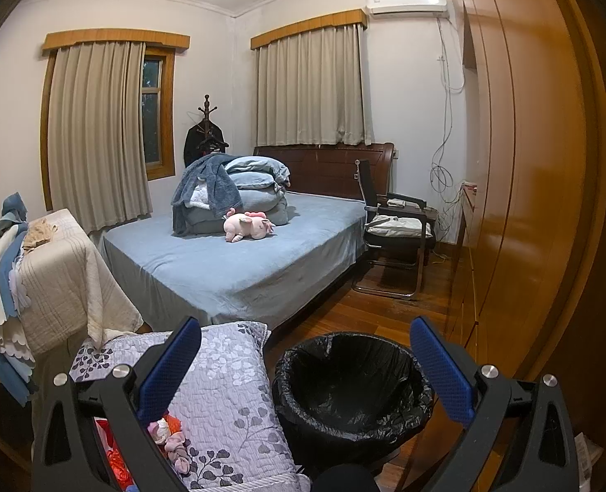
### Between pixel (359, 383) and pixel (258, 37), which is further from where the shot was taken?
pixel (258, 37)

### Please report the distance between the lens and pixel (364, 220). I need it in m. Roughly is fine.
2.0 meters

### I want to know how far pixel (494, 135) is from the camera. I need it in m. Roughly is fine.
0.6 meters

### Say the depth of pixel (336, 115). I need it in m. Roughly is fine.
2.3 meters

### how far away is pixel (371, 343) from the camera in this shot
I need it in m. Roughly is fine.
0.6 meters

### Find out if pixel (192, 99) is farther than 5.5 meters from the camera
no

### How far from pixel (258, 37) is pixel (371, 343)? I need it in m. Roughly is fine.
3.5 meters

